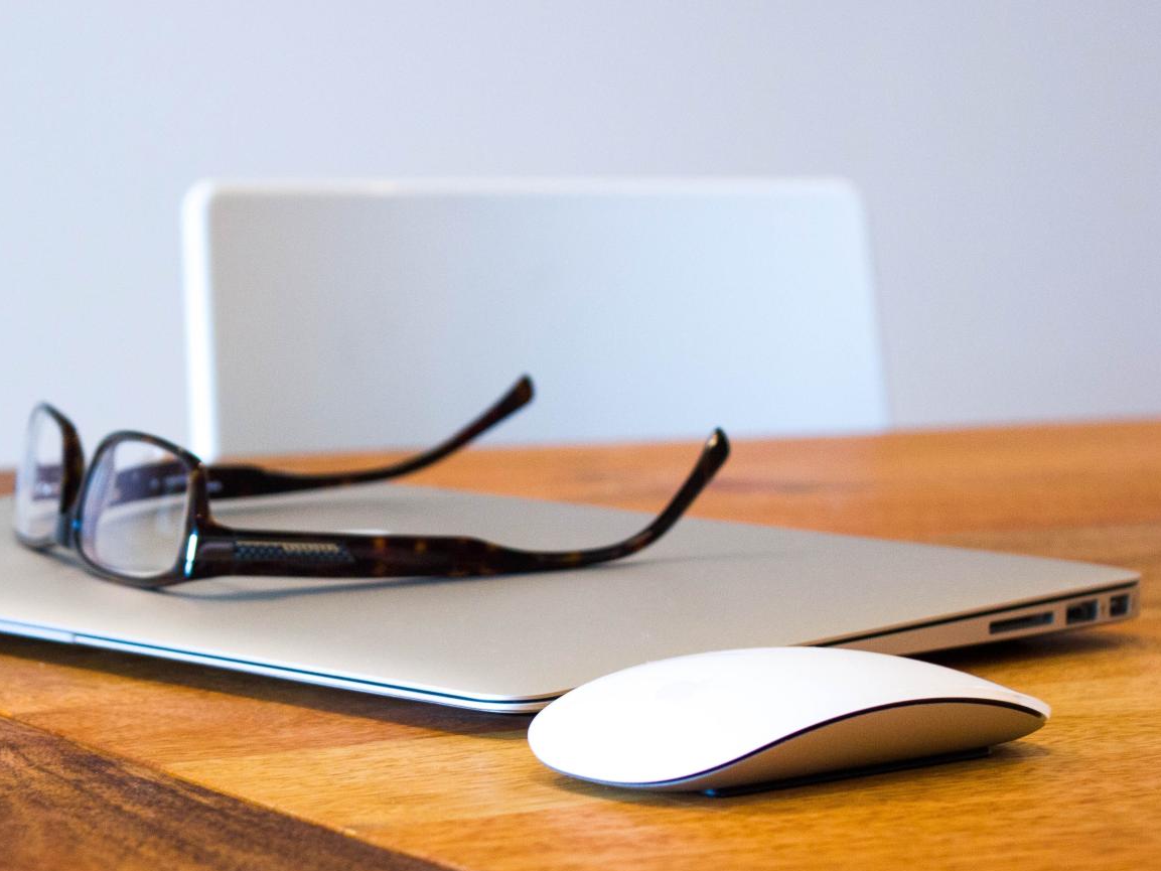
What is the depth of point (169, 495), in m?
0.963
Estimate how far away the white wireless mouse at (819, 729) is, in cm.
82.5
